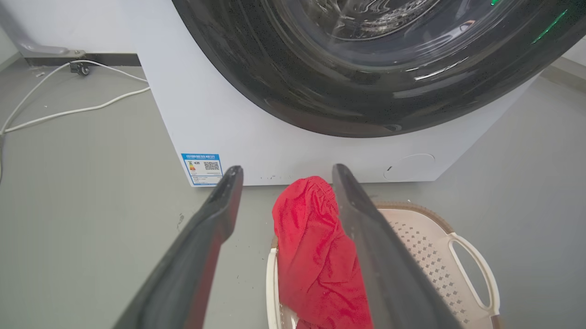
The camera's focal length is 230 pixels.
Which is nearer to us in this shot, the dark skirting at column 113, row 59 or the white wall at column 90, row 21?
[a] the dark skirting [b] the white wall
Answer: [b] the white wall
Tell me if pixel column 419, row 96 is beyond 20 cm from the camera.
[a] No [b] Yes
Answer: [b] Yes
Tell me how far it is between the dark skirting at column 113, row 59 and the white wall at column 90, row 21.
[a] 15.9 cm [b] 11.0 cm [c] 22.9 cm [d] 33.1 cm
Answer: [a] 15.9 cm
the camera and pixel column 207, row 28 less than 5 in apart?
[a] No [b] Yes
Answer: [a] No
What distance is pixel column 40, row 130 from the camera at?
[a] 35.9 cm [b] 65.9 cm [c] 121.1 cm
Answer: [b] 65.9 cm
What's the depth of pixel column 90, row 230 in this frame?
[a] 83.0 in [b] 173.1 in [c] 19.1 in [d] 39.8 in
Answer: [c] 19.1 in
